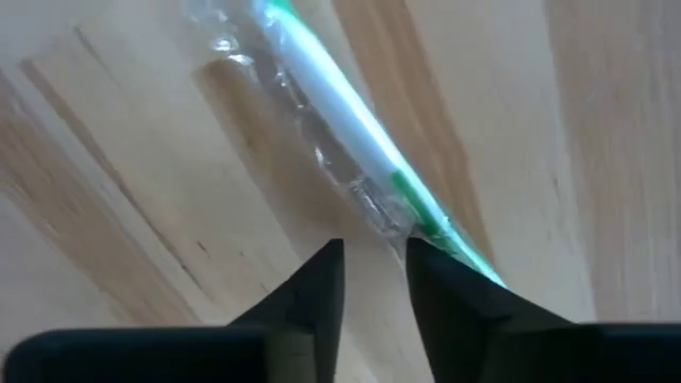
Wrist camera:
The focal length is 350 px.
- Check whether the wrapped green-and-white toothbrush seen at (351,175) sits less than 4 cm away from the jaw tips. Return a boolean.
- true
